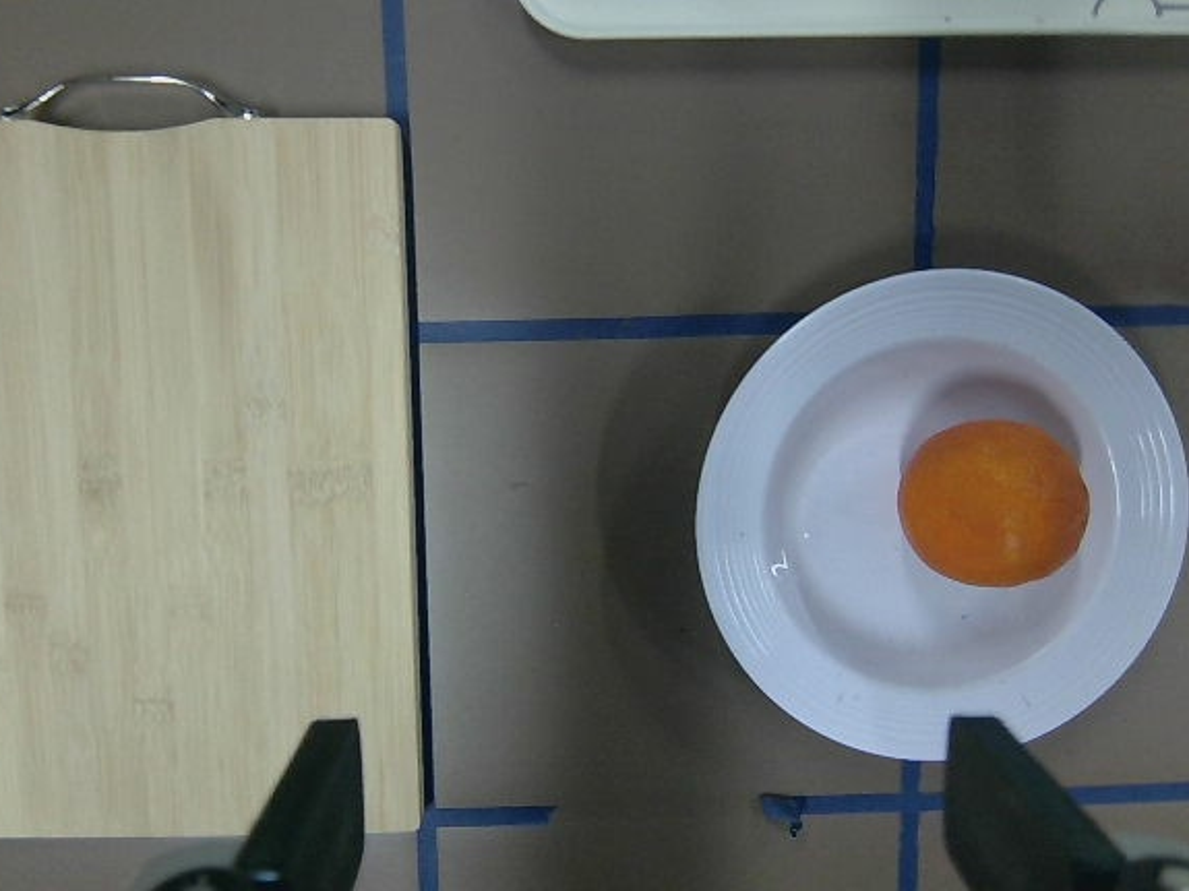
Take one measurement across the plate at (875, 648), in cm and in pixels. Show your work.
True size ≈ 22.5 cm
Edges: (699, 566), (1184, 458)
Apparent size = √((1184 - 699)² + (566 - 458)²) = 497 px
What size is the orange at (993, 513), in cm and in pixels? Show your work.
True size ≈ 7.0 cm
Edges: (993, 420), (993, 586)
Apparent size = 586 - 420 = 166 px
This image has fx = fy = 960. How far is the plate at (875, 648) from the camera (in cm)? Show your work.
Distance from the camera = focal length · true size / apparent size = 960 · 22.5 / 497 = 43.5 cm
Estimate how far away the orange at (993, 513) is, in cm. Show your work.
Distance from the camera = focal length · true size / apparent size = 960 · 7.0 / 166 = 40.5 cm
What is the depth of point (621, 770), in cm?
47.0
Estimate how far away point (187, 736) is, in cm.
45.0
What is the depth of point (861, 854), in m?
0.48
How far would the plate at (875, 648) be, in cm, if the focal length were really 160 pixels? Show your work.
Distance from the camera = focal length · true size / apparent size = 160 · 22.5 / 497 = 7.2 cm
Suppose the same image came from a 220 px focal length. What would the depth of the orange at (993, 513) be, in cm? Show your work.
Distance from the camera = focal length · true size / apparent size = 220 · 7.0 / 166 = 9.3 cm
